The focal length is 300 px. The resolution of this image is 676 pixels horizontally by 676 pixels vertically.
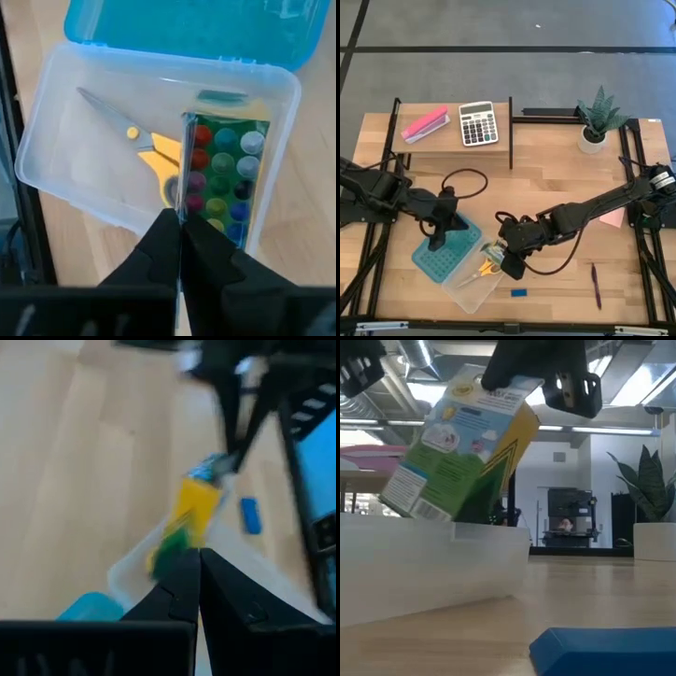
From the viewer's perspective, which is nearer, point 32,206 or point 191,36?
point 191,36

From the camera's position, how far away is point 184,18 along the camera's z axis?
0.871 feet

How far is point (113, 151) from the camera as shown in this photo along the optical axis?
0.276 metres

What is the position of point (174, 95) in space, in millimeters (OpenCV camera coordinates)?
(5, -62, 259)

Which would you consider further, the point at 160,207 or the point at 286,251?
the point at 160,207

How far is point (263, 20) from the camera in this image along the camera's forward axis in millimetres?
239

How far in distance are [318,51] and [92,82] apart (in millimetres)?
197

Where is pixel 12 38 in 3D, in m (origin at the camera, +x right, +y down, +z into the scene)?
(-0.189, -0.157, 0.353)

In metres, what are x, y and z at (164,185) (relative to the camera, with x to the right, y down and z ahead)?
(-0.003, 0.014, 0.240)

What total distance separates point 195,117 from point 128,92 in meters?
0.195

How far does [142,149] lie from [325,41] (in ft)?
0.525

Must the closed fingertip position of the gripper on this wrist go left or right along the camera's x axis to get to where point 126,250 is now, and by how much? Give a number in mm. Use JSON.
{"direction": "left", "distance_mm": 40}

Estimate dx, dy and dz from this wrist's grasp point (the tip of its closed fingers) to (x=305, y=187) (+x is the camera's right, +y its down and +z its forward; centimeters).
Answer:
(9.1, -0.6, 10.3)

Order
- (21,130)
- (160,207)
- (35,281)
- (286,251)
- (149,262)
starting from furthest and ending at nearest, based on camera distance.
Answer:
1. (21,130)
2. (35,281)
3. (160,207)
4. (286,251)
5. (149,262)

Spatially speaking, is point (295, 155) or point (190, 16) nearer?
point (295, 155)

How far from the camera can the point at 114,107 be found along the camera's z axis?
282 millimetres

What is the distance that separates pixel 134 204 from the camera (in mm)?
260

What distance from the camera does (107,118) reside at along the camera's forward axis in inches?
11.13

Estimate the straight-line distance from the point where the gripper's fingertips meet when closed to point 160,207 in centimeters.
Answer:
14.2

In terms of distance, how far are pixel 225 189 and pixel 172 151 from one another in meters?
0.141

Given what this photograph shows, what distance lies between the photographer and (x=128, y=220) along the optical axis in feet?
0.854

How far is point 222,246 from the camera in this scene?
72 millimetres

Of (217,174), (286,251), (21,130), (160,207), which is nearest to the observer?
(217,174)

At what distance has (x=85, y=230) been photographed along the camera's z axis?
276 millimetres

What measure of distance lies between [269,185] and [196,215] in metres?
0.144

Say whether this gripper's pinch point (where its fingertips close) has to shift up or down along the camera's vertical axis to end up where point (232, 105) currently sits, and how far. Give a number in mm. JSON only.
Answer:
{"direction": "up", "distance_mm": 41}

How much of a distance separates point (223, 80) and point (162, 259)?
0.199m
